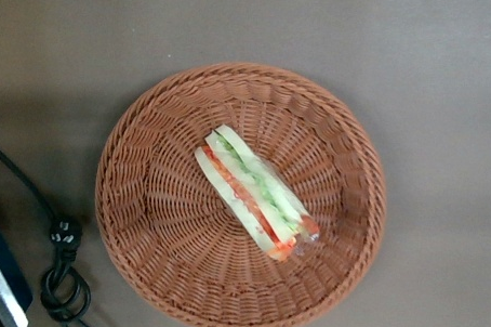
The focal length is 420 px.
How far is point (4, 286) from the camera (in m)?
0.412
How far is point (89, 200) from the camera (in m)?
0.480
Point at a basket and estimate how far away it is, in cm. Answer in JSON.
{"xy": [182, 250], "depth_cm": 48.7}
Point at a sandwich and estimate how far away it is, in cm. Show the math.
Pixel: (276, 219)
Opposite edges: (232, 210), (277, 175)
Apparent span = sqrt((277 - 232)**2 + (210 - 175)**2) = 57 px
Real span ~ 5.2 cm
Distance from the camera = focal length * real span / apparent span = 420 * 5.2 / 57 = 38.3 cm
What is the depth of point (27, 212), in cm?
48.7
